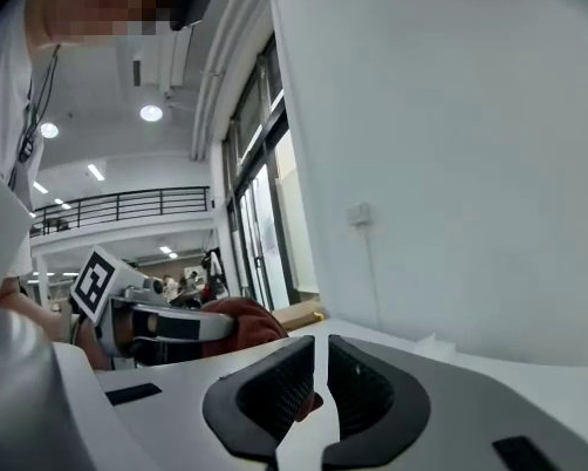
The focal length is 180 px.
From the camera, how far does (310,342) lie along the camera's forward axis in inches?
3.71

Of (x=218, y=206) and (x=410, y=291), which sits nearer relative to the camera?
(x=410, y=291)

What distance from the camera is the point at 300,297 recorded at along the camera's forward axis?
70.44 inches

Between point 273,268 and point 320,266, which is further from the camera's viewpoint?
point 273,268

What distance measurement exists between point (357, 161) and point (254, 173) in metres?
2.03

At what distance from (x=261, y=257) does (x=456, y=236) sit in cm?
225.7

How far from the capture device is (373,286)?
663 mm

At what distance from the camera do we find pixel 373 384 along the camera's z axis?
0.06m

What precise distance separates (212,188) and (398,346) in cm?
431.7

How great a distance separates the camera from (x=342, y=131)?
0.73 metres

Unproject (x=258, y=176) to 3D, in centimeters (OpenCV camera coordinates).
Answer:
(-49.1, -80.1, 237.4)

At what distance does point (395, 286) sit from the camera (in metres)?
0.57

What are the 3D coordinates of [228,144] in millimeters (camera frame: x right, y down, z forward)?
(-1497, -2049, 3784)

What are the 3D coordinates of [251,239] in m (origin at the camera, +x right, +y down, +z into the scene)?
(-0.658, 0.058, 2.724)

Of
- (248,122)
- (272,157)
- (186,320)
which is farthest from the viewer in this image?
(248,122)

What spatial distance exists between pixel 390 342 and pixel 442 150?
25.80 inches

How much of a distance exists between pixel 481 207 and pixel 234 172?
3643mm

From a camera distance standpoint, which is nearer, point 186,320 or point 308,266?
point 186,320

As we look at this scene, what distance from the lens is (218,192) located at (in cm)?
391.1

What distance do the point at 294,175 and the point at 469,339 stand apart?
5.612ft

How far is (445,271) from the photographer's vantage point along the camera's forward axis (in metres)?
0.42

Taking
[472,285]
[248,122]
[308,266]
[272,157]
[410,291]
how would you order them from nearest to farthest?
[472,285]
[410,291]
[308,266]
[272,157]
[248,122]

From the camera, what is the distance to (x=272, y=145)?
6.480 ft
